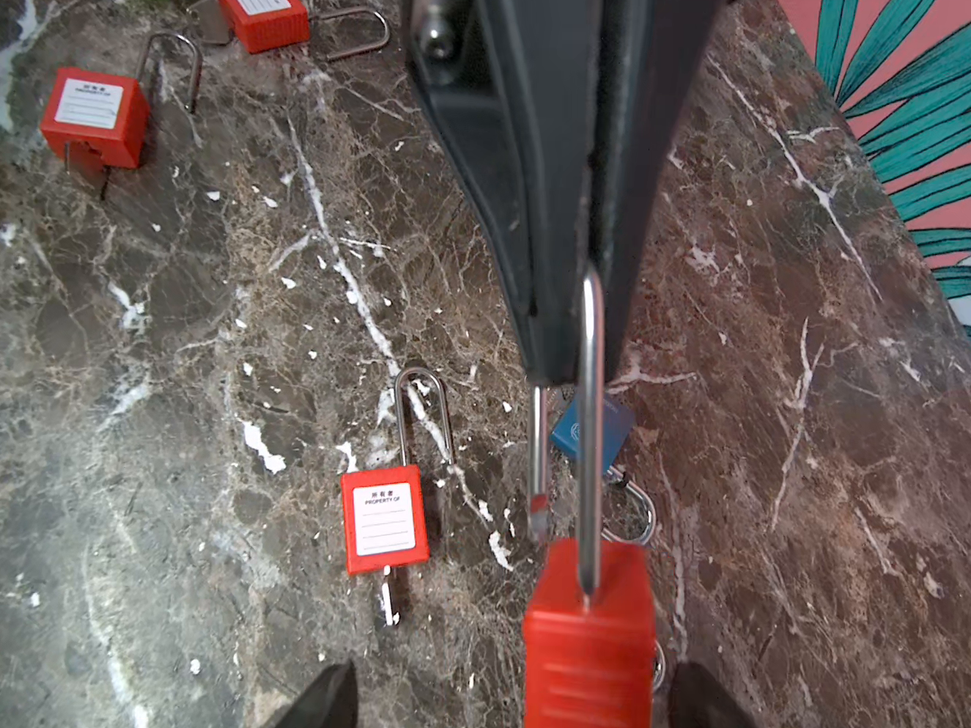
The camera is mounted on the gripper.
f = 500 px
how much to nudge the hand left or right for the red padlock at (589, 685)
Right: 0.013 metres.
